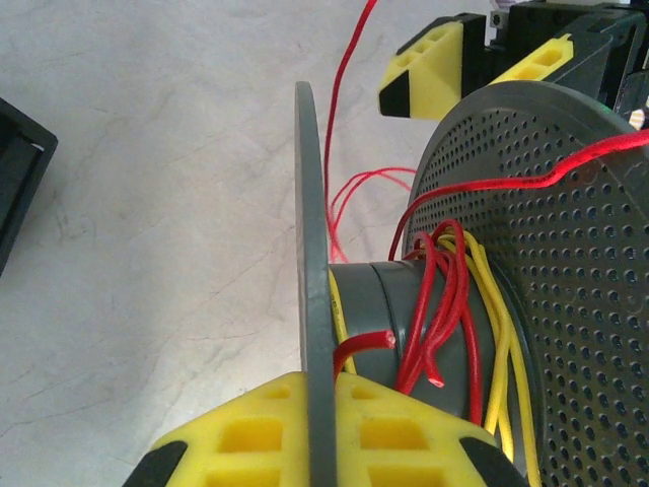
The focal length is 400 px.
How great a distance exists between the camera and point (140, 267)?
0.333m

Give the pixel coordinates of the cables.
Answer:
(448, 300)

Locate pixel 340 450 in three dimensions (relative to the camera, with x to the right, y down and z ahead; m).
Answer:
(0.003, 0.032, 0.061)

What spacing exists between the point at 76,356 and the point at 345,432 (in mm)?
306

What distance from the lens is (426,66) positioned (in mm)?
224

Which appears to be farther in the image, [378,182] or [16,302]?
[378,182]

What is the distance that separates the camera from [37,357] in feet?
0.955

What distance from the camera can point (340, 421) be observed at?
6.9 cm

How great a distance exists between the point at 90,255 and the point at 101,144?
0.099 m

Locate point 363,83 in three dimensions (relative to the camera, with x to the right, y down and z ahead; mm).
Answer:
(54, -193, 476)

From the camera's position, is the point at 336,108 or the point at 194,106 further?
the point at 336,108

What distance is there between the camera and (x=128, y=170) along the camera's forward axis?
349mm

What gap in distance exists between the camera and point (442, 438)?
0.209 feet

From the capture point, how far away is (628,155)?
84mm

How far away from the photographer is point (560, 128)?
0.344ft

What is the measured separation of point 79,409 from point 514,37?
377 mm

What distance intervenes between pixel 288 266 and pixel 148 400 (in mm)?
163

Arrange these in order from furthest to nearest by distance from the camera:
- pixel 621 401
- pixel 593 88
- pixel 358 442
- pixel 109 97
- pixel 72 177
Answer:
pixel 109 97
pixel 72 177
pixel 593 88
pixel 621 401
pixel 358 442
